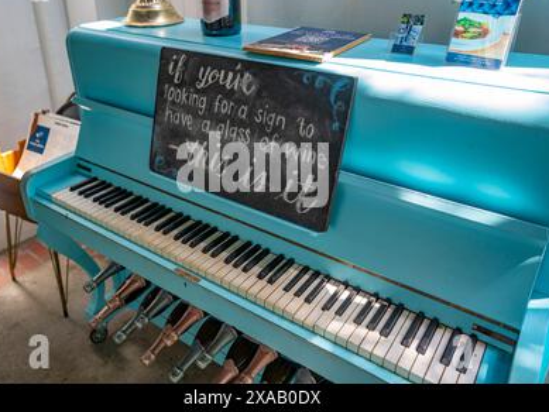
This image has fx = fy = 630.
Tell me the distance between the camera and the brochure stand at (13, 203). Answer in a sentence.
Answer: The depth is 1.88 m.
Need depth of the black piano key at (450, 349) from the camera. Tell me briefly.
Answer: About 1.13 m from the camera.
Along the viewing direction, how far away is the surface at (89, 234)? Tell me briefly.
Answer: Depth: 1.55 m.
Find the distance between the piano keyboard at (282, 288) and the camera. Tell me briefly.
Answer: About 1.27 m from the camera.
